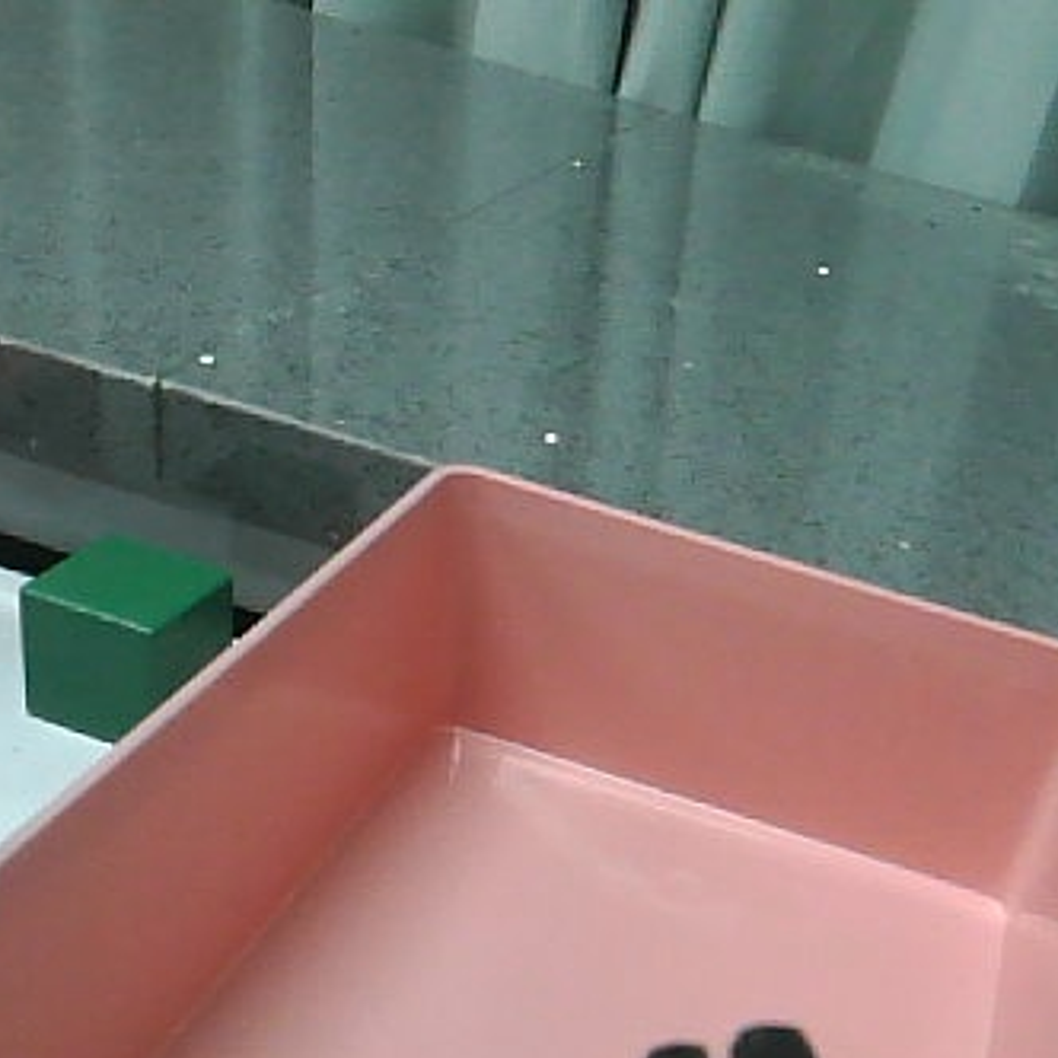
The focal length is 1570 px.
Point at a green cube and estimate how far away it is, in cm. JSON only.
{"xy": [129, 613], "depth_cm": 50.8}
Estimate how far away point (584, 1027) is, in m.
0.455
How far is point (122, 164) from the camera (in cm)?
72.2
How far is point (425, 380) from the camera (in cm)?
59.6
